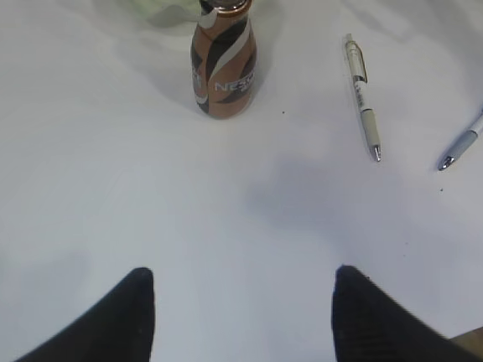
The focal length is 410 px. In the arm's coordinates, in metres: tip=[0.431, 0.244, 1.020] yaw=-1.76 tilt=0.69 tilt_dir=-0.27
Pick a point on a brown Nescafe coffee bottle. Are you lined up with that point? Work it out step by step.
Brown Nescafe coffee bottle: pixel (223, 49)
Going straight down, the gripper lands at: (220, 315)
Error right in the picture ≈ -0.004 m
Error up in the picture ≈ 0.189 m
Picture right, in the arm's axes = (cos(yaw), sin(yaw)) = (cos(-1.76), sin(-1.76)) = (-0.188, -0.982)
Picture up, in the arm's axes = (-sin(yaw), cos(yaw)) = (0.982, -0.188)
Move = error right · picture right + error up · picture up = -0.004 · (-0.188, -0.982) + 0.189 · (0.982, -0.188) = (0.186, -0.032) m
Target = tip + move = (0.431, 0.244) + (0.186, -0.032) = (0.617, 0.212) m
Distance to move = √(0.186² + (-0.032)²) = 0.189 m
Lined up (within 0.02 m)? 0.189 ≥ 0.02, so no
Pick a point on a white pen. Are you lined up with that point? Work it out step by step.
White pen: pixel (355, 58)
Going straight down, the gripper lands at: (220, 315)
Error right in the picture ≈ 0.138 m
Error up in the picture ≈ 0.261 m
Picture right, in the arm's axes = (cos(yaw), sin(yaw)) = (cos(-1.76), sin(-1.76)) = (-0.188, -0.982)
Picture up, in the arm's axes = (-sin(yaw), cos(yaw)) = (0.982, -0.188)
Move = error right · picture right + error up · picture up = 0.138 · (-0.188, -0.982) + 0.261 · (0.982, -0.188) = (0.230, -0.185) m
Target = tip + move = (0.431, 0.244) + (0.230, -0.185) = (0.661, 0.059) m
Distance to move = √(0.230² + (-0.185)²) = 0.295 m
Lined up (within 0.02 m)? 0.295 ≥ 0.02, so no
